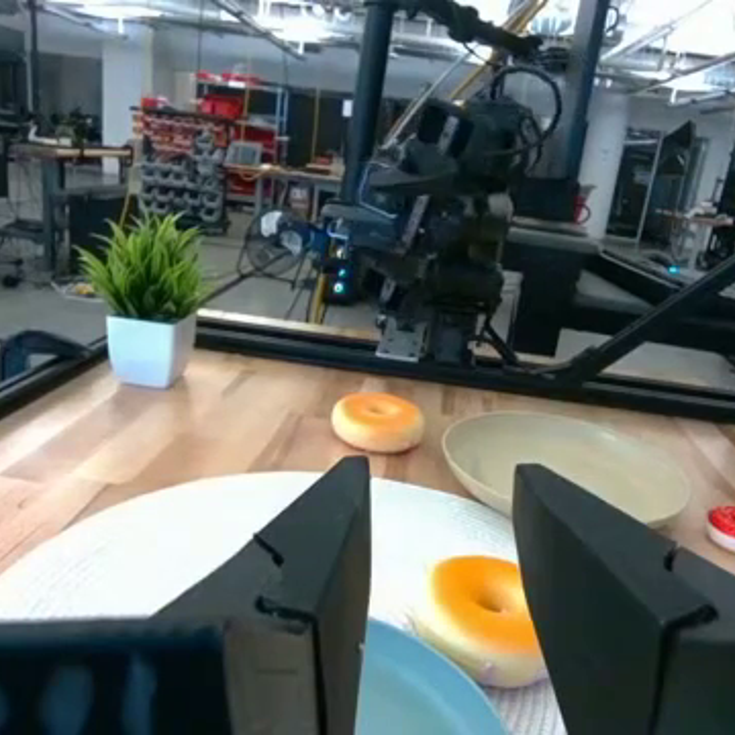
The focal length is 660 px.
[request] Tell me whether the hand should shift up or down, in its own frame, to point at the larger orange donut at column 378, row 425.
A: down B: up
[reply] A: down
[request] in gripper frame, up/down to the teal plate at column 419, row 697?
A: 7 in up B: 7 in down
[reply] B: 7 in down
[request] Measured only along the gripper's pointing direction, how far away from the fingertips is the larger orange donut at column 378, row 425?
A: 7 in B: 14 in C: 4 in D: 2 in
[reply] B: 14 in
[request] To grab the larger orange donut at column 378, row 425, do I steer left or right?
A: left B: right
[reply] A: left
